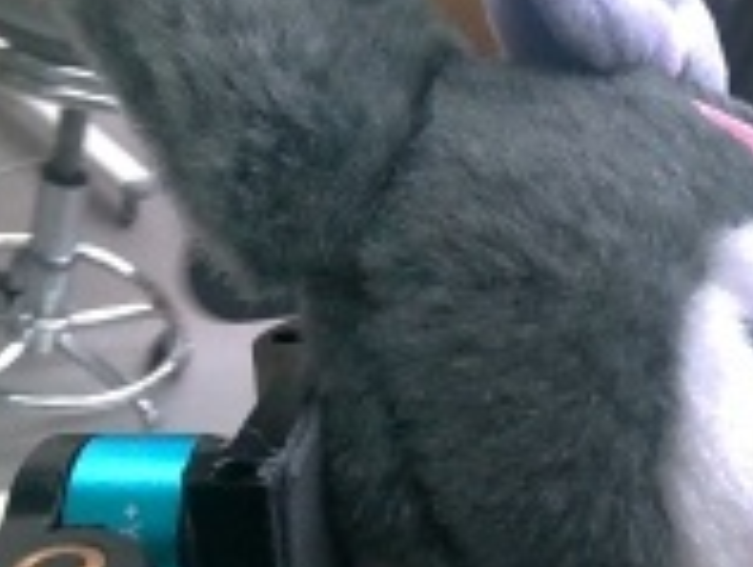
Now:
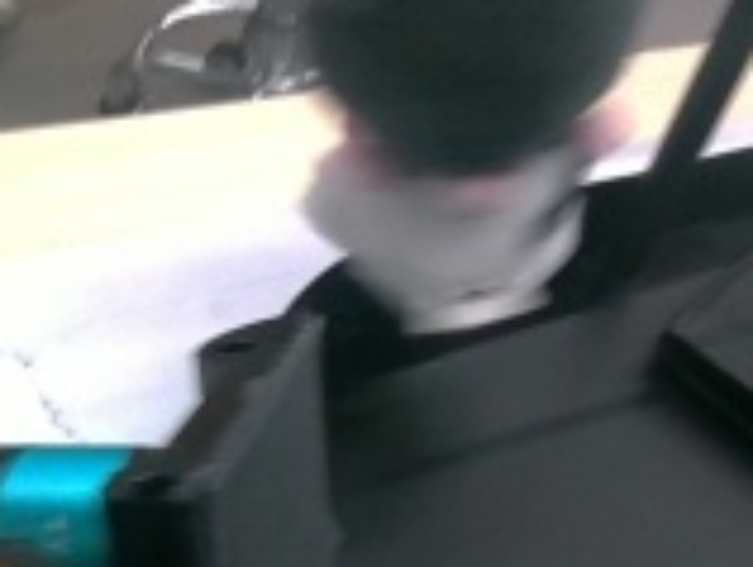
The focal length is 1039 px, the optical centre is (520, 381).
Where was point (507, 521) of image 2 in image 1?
out of view
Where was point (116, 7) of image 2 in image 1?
out of view
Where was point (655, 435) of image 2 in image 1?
out of view
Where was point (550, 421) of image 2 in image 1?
out of view
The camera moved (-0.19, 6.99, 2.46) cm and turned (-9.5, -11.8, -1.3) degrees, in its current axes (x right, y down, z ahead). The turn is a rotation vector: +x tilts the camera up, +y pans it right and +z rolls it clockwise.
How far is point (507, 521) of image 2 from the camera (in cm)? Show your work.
Same point in image 1: out of view, so can't triangulate
Estimated depth: about 24.4 cm
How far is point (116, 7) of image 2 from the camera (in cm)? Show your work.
Same point in image 1: out of view, so can't triangulate
Estimated depth: about 143.0 cm
